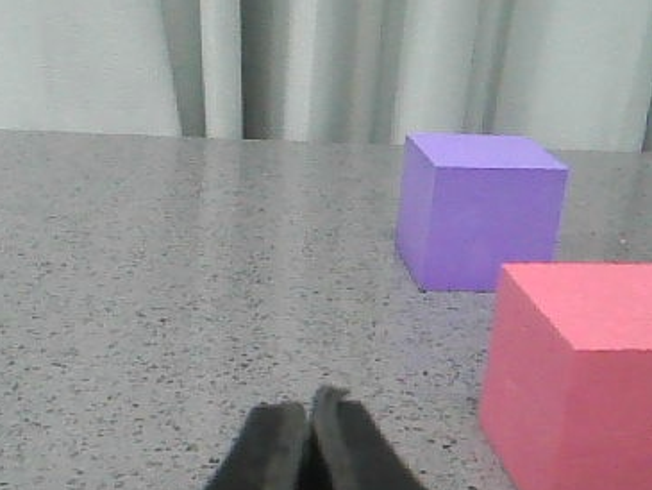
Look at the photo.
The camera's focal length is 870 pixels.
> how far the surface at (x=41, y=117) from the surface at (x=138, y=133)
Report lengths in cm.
Approximately 6.9 centimetres.
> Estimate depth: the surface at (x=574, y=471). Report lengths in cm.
Approximately 24.3 centimetres.
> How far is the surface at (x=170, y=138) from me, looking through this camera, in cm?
Approximately 63.2 centimetres.
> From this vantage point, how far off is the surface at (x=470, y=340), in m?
Approximately 0.359 metres.
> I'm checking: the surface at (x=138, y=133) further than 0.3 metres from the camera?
Yes.
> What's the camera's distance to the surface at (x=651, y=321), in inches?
Approximately 9.7 inches.
